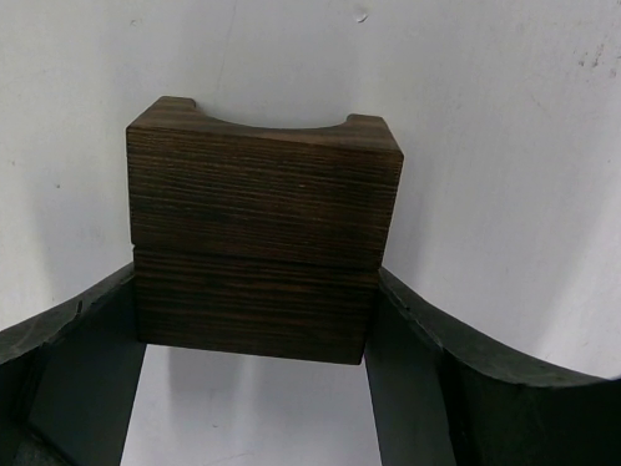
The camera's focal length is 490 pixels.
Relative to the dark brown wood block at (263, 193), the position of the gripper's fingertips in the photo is lower.
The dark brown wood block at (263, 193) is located 5 cm from the end effector's fingertips.
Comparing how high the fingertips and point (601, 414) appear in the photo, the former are higher.
